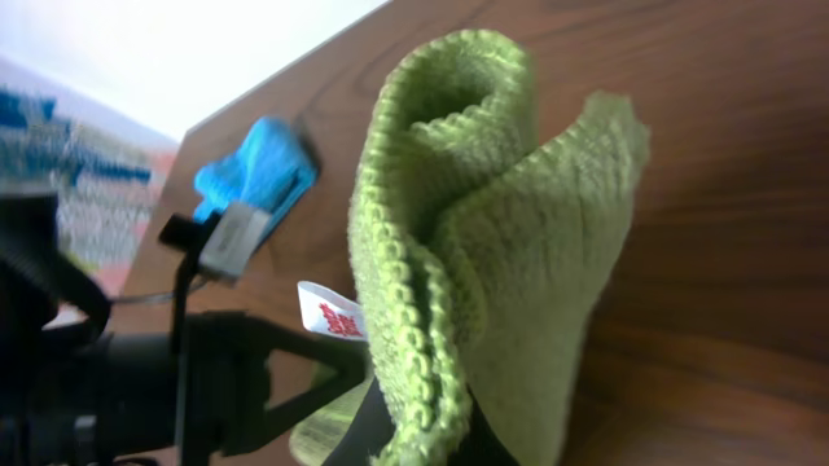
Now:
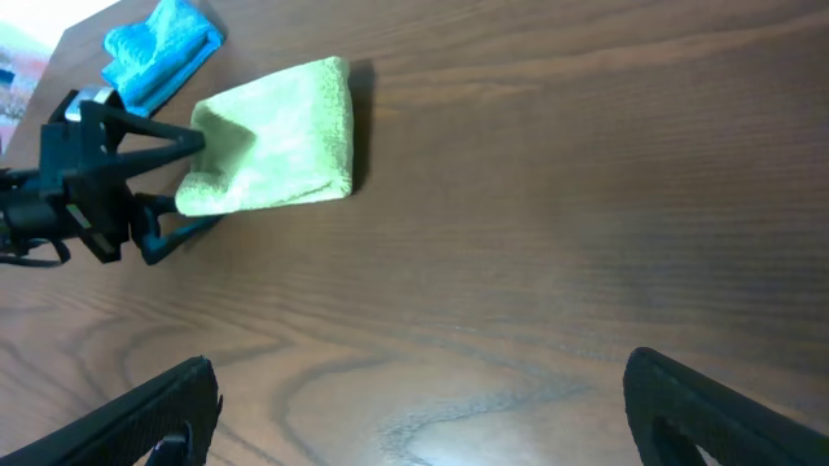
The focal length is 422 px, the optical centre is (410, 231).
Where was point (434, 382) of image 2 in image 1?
out of view
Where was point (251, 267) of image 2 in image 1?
out of view
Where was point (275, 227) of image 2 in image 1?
out of view
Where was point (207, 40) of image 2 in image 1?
[297, 181]
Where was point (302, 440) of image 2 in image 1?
out of view
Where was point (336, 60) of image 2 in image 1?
hidden
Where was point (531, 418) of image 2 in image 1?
out of view
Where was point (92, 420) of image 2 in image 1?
on the gripper
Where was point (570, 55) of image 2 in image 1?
out of view
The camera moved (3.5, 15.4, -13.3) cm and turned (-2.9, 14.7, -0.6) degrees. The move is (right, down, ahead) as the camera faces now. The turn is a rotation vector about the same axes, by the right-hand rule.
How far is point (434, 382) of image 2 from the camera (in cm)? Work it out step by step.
Match in image 1: out of view, so can't triangulate
Depth by eye ≈ 24.0 cm
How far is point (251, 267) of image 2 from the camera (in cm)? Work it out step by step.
Match in image 1: out of view, so can't triangulate
Depth by eye ≈ 34.2 cm
